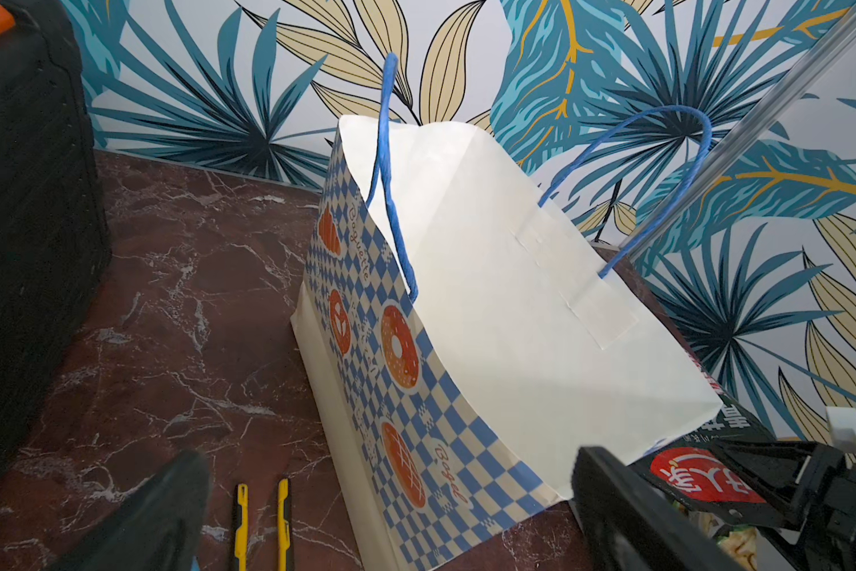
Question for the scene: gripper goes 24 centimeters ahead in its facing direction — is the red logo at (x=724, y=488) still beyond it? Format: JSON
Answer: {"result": false}
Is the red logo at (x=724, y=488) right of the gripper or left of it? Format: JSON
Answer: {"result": "right"}
